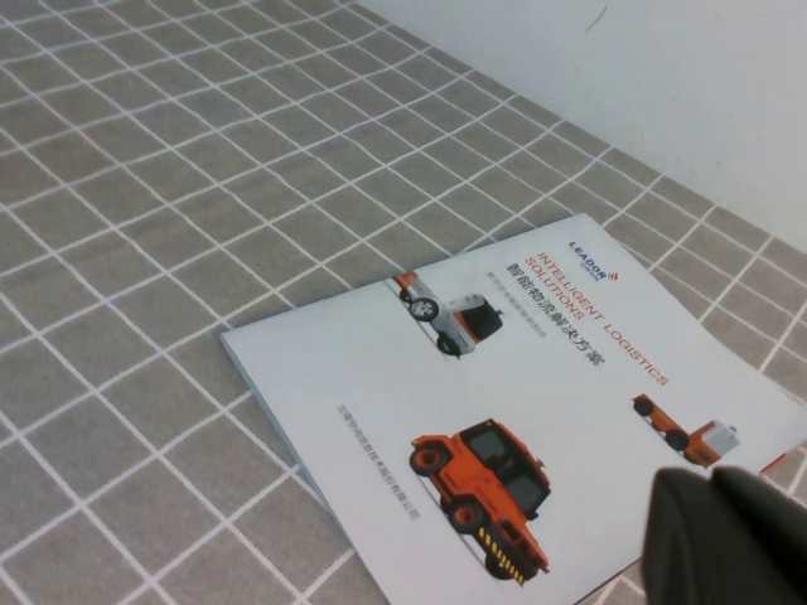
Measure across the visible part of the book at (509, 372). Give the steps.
Real size ≈ 21.3 cm
Edges: (436, 263), (635, 560)
Size in the image = √((635 − 436)² + (560 − 263)²) = 358 px
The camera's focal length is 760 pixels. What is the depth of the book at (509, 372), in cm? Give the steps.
Distance = focal length × real size ÷ size in the image = 760 × 21.3 ÷ 358 = 45.2 cm
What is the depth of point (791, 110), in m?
0.569
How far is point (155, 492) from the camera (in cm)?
33.9
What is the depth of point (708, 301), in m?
0.540
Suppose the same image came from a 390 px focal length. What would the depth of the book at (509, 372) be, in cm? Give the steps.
Distance = focal length × real size ÷ size in the image = 390 × 21.3 ÷ 358 = 23.2 cm
